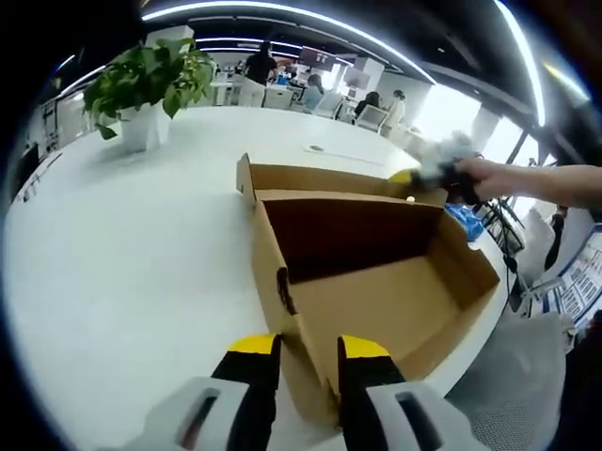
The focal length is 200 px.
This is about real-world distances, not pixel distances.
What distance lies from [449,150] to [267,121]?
617 mm

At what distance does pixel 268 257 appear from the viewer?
0.401ft

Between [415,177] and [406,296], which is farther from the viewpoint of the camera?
[415,177]

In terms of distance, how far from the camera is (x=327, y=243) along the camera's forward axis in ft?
0.64

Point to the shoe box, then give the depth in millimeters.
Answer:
(376, 272), 227 millimeters

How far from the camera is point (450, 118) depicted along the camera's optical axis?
9.323 feet

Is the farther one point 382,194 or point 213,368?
point 382,194

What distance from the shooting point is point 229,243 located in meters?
0.22

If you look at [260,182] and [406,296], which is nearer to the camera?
[406,296]

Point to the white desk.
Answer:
[122,254]

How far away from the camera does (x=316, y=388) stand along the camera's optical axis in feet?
0.27

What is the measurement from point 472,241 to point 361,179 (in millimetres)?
423

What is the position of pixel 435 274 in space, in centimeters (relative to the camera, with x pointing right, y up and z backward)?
(19.4, -4.7, -26.0)

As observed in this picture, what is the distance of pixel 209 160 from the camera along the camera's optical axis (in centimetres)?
33.7

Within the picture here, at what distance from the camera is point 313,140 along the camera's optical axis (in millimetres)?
564

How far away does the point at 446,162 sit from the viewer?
0.23 m

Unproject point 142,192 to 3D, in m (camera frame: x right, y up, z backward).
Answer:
(-0.276, 0.086, -0.232)

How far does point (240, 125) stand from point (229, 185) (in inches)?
15.01

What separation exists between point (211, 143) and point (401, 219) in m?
0.45
